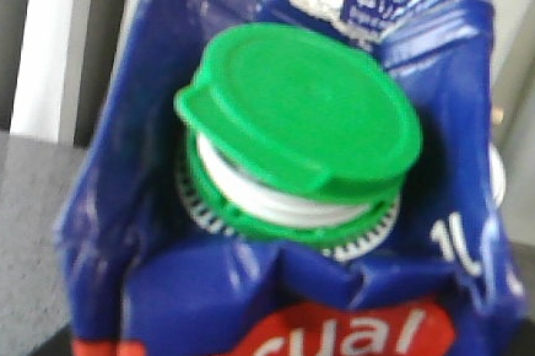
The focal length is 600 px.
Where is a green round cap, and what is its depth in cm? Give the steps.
Position in the image: (298, 107)
Endpoints: (204, 56), (406, 169)
Apparent span = √((406 - 204)² + (169 - 56)²) = 231 px
True span ≈ 2.8 cm
Distance = focal length × true span / apparent span = 600 × 2.8 / 231 = 7.3 cm
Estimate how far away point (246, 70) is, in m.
0.074
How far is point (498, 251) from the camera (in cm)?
6.8
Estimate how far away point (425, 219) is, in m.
0.077
